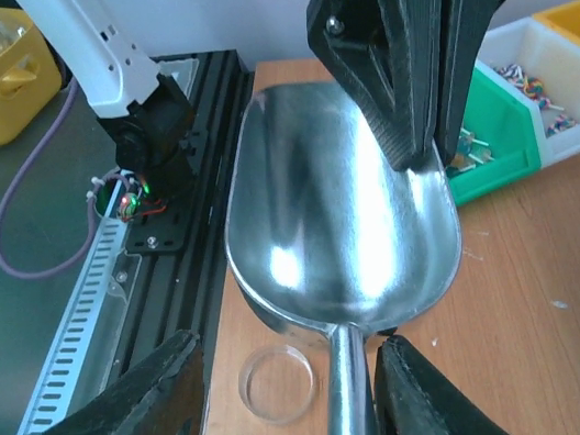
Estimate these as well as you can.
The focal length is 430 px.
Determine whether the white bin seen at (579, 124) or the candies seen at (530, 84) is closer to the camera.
Closer: the white bin

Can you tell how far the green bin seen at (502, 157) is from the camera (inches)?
Roughly 17.8 in from the viewpoint.

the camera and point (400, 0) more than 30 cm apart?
no

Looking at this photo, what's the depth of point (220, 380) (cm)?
Approximately 39.5 cm.

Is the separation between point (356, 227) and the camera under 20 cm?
yes

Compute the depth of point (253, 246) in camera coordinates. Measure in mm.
Its depth is about 123 mm.

